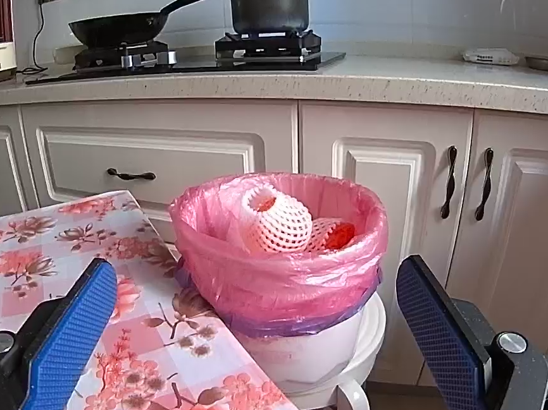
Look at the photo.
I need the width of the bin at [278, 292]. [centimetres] 21.5
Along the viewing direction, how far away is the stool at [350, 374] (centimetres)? 47.0
